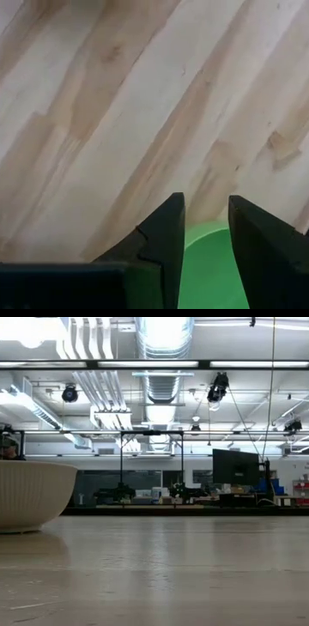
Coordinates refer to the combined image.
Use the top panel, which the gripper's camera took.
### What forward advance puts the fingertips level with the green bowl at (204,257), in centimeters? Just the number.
11.1

